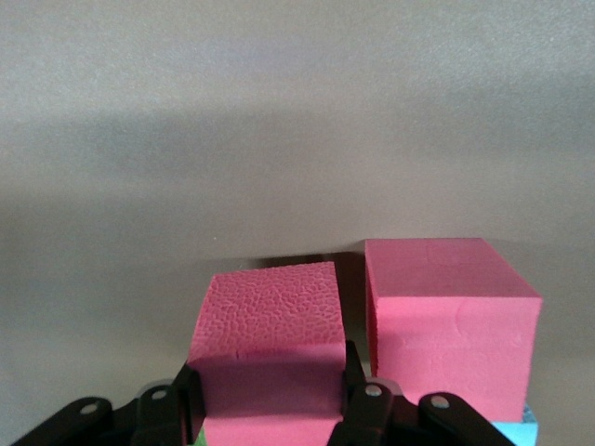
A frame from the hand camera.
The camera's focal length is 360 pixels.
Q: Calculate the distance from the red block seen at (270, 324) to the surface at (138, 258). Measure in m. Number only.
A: 0.11
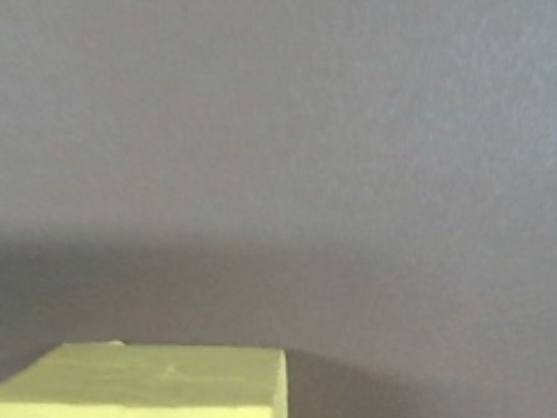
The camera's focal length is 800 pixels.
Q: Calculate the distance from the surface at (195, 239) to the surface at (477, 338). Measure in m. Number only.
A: 0.08
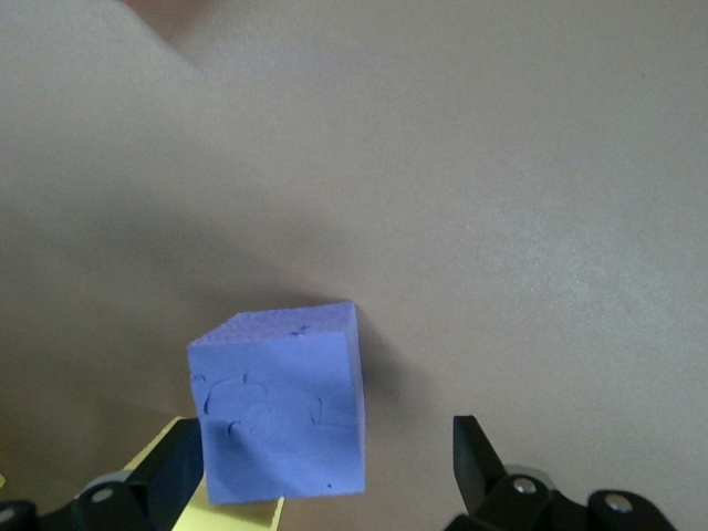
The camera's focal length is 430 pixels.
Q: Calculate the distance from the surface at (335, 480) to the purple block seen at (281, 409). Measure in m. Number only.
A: 0.03
